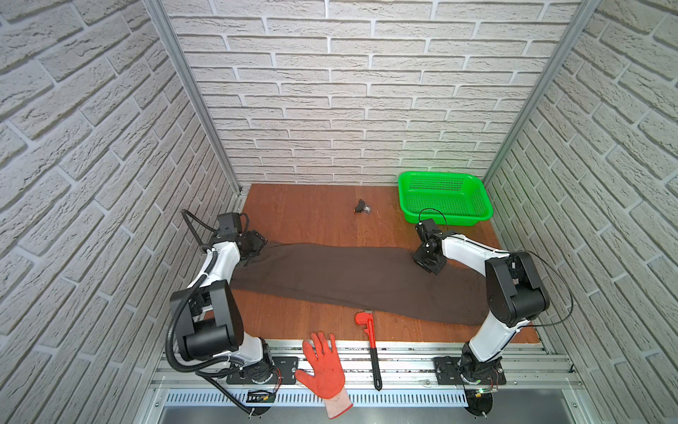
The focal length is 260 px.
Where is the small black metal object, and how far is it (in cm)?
(361, 207), 115.5 cm
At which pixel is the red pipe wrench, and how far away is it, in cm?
(364, 318), 84.2 cm
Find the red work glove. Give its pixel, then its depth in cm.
(328, 382), 72.6 cm
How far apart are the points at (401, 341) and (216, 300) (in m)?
0.601
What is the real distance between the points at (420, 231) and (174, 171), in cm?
81.1
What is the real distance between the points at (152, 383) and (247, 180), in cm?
82.9
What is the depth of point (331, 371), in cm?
75.1
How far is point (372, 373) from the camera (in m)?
0.753
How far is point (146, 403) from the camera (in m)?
0.706
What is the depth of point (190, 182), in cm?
90.6
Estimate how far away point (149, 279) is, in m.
0.716
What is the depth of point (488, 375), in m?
0.700
